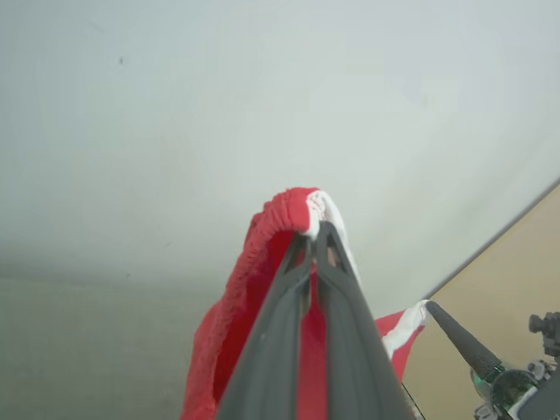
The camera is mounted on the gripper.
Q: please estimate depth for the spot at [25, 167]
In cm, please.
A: The spot at [25, 167] sits about 37.4 cm away.
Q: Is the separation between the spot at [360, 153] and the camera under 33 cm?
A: no
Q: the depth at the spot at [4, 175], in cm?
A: I'd estimate 36.9 cm.
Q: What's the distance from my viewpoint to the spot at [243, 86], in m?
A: It's roughly 0.429 m from the lens.
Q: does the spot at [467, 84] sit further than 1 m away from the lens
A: no
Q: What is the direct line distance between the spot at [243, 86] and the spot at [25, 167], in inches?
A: They're about 11.8 in apart.
